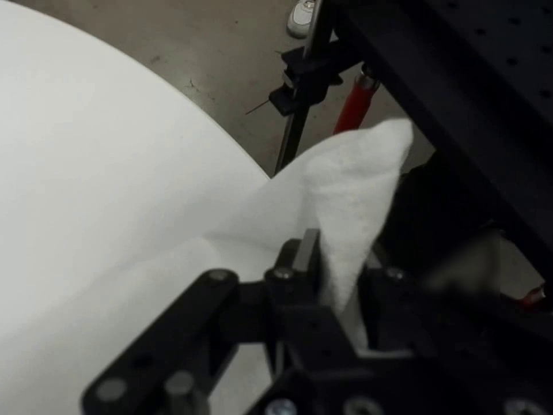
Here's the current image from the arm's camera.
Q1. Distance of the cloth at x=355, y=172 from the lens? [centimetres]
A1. about 15.1 centimetres

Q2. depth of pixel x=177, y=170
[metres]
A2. about 0.264 metres

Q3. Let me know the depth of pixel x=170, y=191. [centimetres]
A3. about 25.6 centimetres

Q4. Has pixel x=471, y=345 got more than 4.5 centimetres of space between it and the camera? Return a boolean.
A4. true

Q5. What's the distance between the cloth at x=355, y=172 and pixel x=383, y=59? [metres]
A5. about 0.135 metres

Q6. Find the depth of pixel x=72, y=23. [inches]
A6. about 54.8 inches

